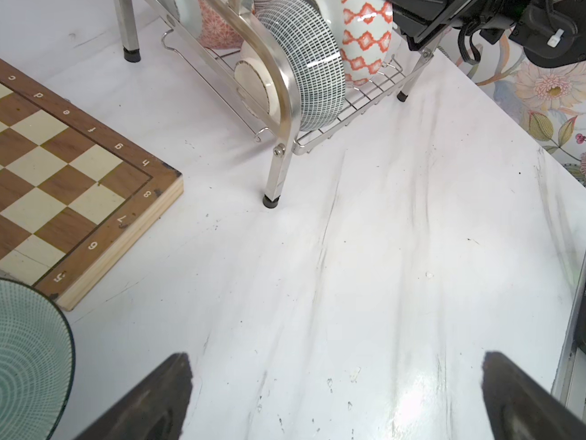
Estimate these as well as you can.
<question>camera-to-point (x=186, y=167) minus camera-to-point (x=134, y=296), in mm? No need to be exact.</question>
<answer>Point (x=186, y=167) sits 61 mm further back.</answer>
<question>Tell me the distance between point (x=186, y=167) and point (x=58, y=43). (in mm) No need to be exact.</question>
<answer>Around 193 mm, point to point.</answer>
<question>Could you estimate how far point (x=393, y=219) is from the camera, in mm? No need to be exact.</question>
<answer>The depth is 361 mm.</answer>
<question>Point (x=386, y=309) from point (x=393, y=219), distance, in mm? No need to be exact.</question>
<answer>~106 mm</answer>
